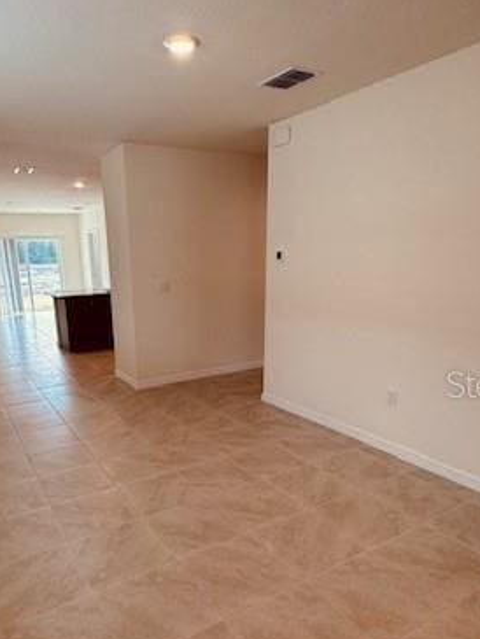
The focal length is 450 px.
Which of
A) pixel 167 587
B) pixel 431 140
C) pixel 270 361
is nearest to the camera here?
pixel 167 587

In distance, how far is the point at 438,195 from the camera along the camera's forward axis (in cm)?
282

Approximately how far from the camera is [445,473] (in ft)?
9.21

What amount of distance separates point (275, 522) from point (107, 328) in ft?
15.8

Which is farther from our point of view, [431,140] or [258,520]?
[431,140]

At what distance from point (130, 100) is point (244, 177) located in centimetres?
208

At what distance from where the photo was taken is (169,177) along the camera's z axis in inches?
182

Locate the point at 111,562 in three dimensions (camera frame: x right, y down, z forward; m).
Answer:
(-0.61, 1.16, 1.91)

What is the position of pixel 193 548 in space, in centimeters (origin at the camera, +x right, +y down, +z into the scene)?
(-23, 114, 204)

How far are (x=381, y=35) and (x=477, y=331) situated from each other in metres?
1.58

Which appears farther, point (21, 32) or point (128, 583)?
point (21, 32)

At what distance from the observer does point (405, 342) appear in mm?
3031

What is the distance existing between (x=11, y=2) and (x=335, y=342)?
8.99 feet

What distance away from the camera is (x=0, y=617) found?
1.56 m

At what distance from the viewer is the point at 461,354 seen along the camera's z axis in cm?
273

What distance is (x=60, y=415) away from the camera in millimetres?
3835

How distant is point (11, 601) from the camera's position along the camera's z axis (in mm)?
1640

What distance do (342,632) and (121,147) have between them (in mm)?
4186

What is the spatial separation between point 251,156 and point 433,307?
300 cm

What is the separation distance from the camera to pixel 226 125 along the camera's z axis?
3.94 meters

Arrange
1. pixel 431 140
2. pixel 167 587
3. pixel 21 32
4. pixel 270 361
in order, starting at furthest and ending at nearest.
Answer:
1. pixel 270 361
2. pixel 431 140
3. pixel 21 32
4. pixel 167 587

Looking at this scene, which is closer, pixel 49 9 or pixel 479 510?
pixel 49 9

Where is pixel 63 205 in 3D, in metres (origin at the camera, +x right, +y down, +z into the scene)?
(-3.63, -2.23, 9.18)
